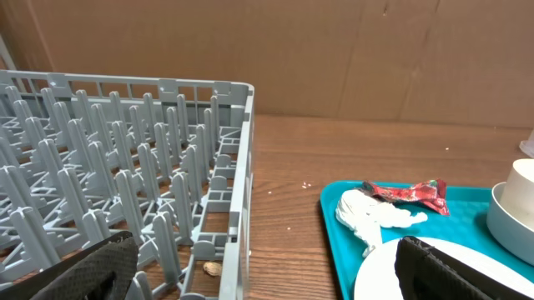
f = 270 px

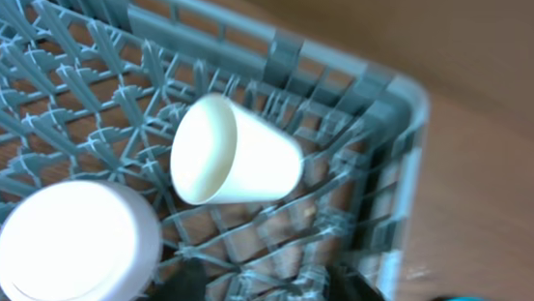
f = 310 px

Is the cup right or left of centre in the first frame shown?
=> right
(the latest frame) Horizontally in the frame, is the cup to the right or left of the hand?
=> left
